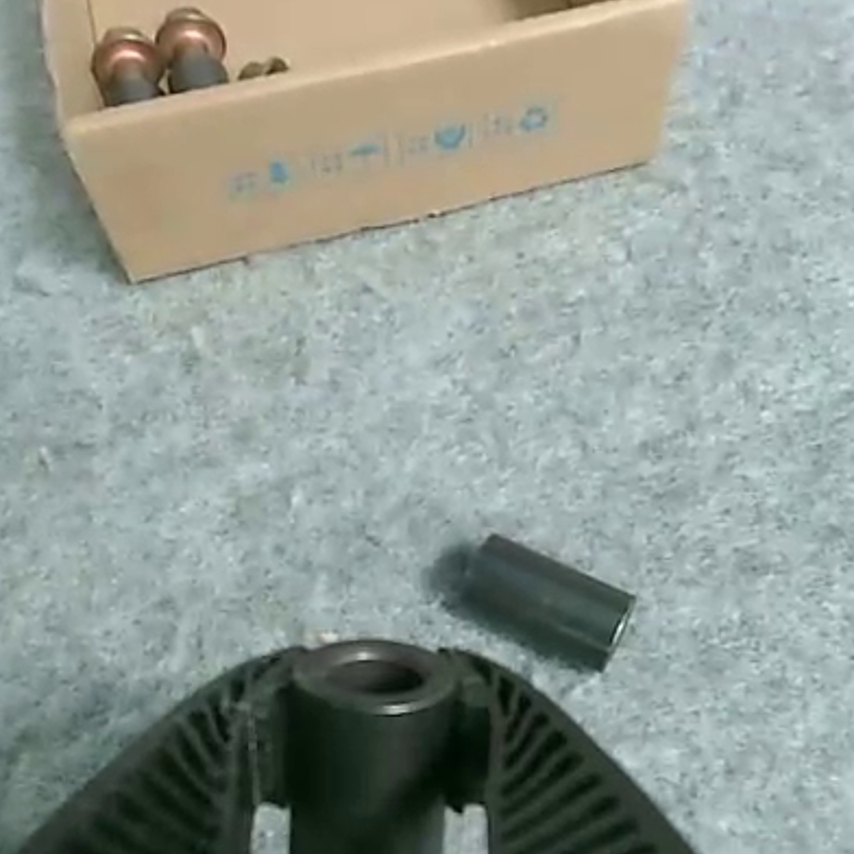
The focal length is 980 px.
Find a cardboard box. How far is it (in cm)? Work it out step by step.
Position in the image: (377, 142)
Edges: (57, 123), (663, 123)
Apparent span = 663 - 57 = 606 px
Actual span ≈ 15.4 cm
Depth = focal length * actual span / apparent span = 980 * 15.4 / 606 = 24.9 cm
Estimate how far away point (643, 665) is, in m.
0.207
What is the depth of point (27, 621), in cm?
21.8
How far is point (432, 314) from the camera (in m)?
0.255
